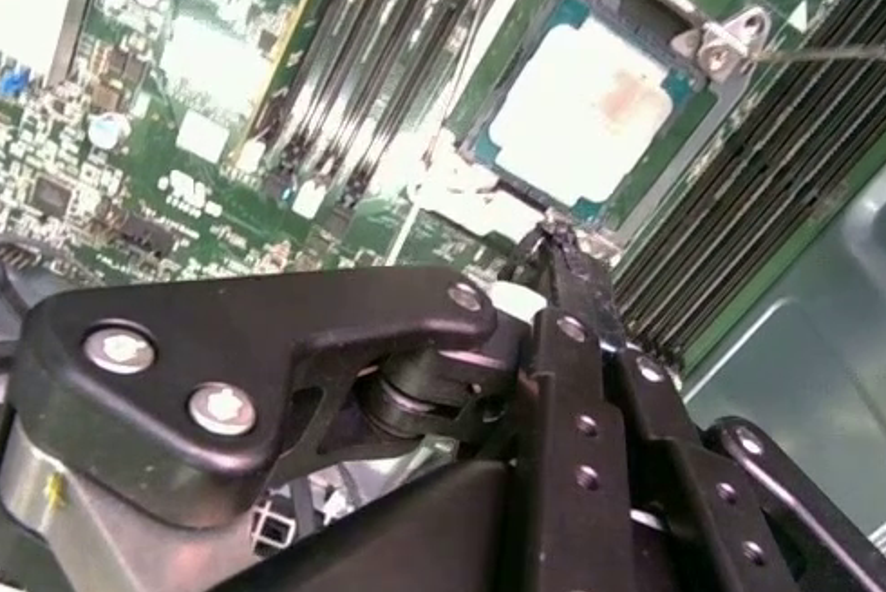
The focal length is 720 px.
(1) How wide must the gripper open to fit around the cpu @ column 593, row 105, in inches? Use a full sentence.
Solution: The cpu @ column 593, row 105 is roughly 1.7 in across.
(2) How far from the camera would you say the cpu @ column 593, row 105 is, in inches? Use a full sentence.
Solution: From the viewpoint of this photo, the cpu @ column 593, row 105 is 8.2 in away.
